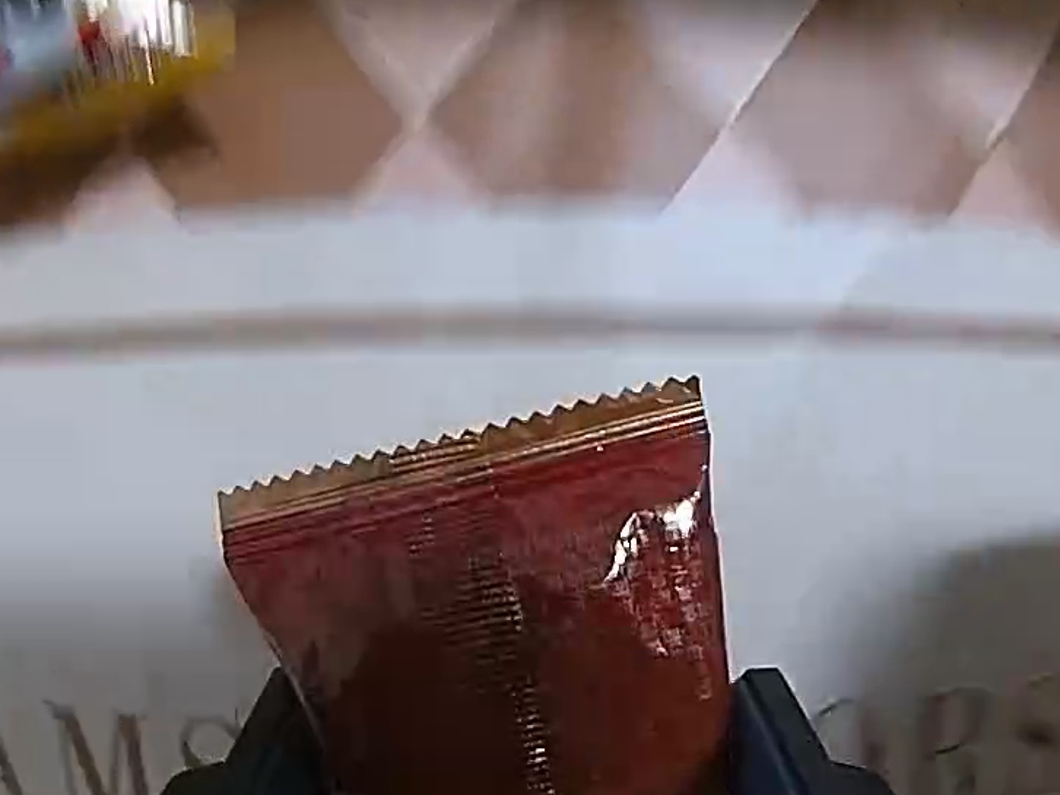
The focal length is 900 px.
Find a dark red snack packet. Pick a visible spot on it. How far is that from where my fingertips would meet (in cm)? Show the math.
Where the fingertips would meet: at (519, 682), depth: about 13.1 cm
Dark red snack packet: at (495, 620), depth: about 10.4 cm
Ahead = object depth - fingertip depth = 10.4 - 13.1 = -2.7 cm
Right of the fingertips: about -0.3 cm
Down from the fingertips: about -1.5 cm
Distance = sqrt(ahead^2 + right^2 + down^2) = sqrt((-2.7)^2 + (-0.3)^2 + (-1.5)^2) = 3.1 cm
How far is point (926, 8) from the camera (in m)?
0.151
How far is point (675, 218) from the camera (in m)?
0.150
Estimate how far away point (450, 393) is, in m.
0.148
